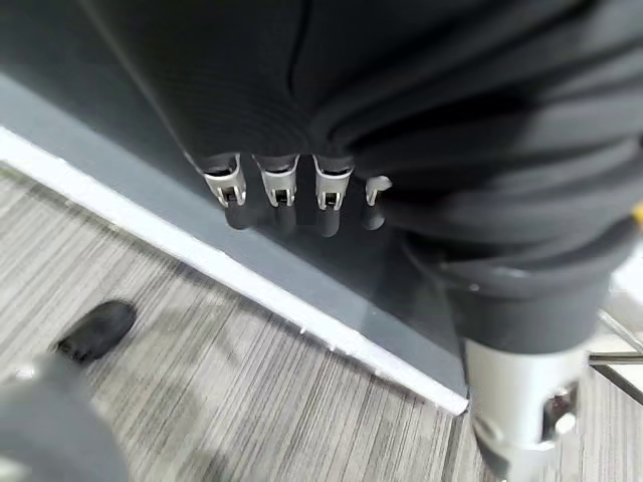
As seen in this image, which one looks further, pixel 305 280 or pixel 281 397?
pixel 281 397

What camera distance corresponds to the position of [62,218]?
53.5 cm

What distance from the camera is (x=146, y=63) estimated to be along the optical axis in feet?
0.199

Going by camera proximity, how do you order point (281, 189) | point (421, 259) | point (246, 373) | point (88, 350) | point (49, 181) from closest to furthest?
point (421, 259) → point (281, 189) → point (49, 181) → point (88, 350) → point (246, 373)

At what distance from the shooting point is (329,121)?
0.066 m

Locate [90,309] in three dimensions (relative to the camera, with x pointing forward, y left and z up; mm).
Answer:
(522, 391, -78)

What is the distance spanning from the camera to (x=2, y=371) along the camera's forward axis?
1.517 feet

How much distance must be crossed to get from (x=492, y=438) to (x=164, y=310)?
58.7 centimetres

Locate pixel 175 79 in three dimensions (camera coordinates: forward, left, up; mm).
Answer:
(64, 31, 38)

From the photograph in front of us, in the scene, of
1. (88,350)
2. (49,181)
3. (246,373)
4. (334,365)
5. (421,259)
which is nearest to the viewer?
(421,259)

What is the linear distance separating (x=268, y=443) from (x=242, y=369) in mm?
142

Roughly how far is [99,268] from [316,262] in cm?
37.4

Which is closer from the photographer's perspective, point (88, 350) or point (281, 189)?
point (281, 189)

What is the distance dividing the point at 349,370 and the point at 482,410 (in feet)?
2.037

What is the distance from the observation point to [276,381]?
0.603m

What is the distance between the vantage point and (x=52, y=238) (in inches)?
20.60

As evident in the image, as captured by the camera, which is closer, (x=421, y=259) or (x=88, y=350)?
(x=421, y=259)

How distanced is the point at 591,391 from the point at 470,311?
1194 millimetres

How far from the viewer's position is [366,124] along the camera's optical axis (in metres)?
0.061

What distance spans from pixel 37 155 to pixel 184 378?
393mm

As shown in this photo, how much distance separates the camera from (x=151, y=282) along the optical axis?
56.2 cm

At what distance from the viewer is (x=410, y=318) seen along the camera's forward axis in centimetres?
56.3

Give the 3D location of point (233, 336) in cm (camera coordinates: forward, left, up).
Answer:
(59.2, 17.5, -14.1)
